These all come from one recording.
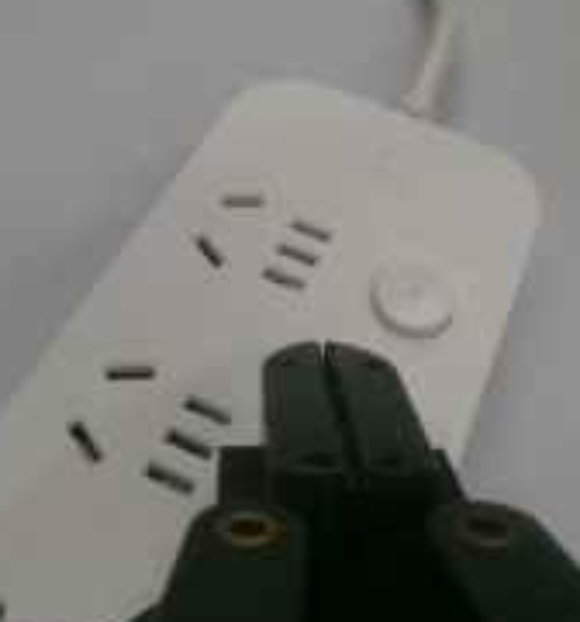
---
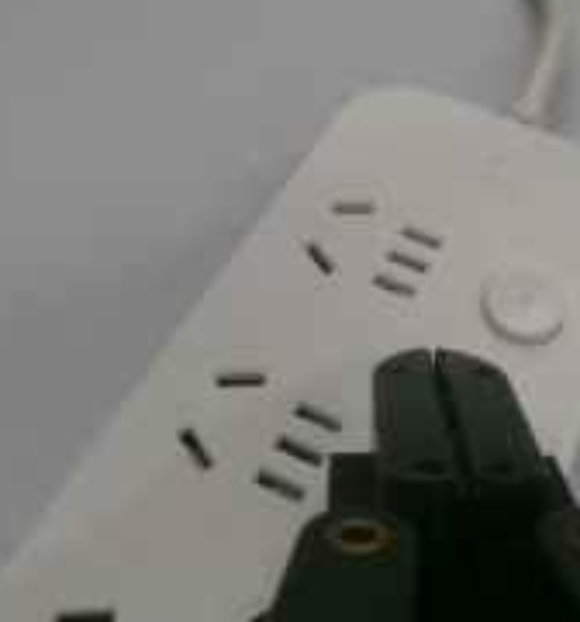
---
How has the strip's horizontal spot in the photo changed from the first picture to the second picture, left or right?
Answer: right
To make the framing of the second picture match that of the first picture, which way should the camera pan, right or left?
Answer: right
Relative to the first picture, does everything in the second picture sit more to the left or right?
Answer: right
